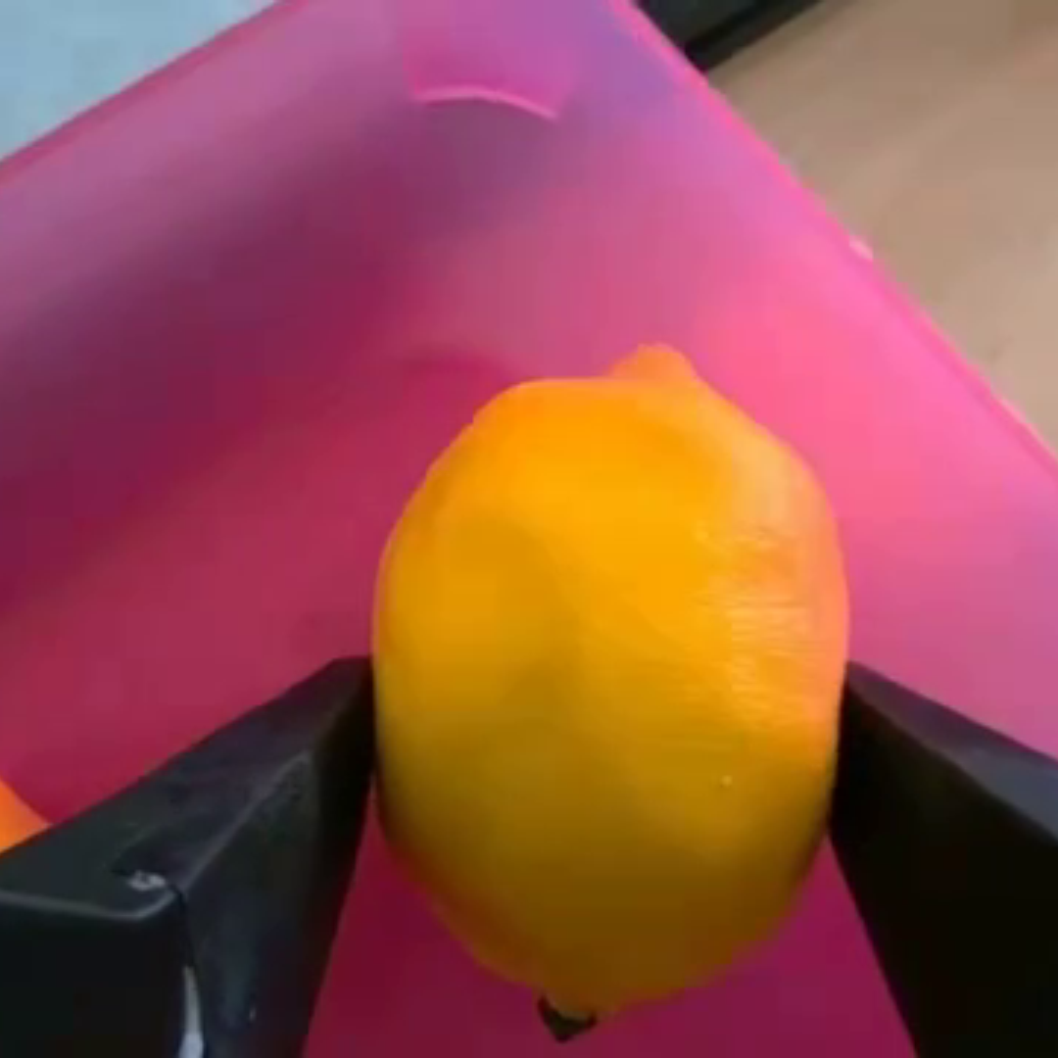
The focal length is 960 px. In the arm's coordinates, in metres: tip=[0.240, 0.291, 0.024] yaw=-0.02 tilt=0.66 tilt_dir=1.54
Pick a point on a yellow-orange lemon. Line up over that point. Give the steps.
Yellow-orange lemon: at (606, 677)
Spot straight below the gripper: (593, 704)
Error right in the picture ≈ -0.002 m
Error up in the picture ≈ -0.001 m
Picture right, in the arm's axes = (cos(yaw), sin(yaw)) = (cos(-0.02), sin(-0.02)) = (1.000, -0.020)
Picture up, in the arm's axes = (-sin(yaw), cos(yaw)) = (0.020, 1.000)
Move = error right × picture right + error up × picture up = -0.002 × (1.000, -0.020) + (-0.001) × (0.020, 1.000) = (-0.002, -0.001) m
Target = tip + move = (0.240, 0.291) + (-0.002, -0.001) = (0.238, 0.290) m
Length of the move = √((-0.002)² + (-0.001)²) = 0.002 m
Lined up before moving (within 0.02 m)? 0.002 < 0.02, so yes
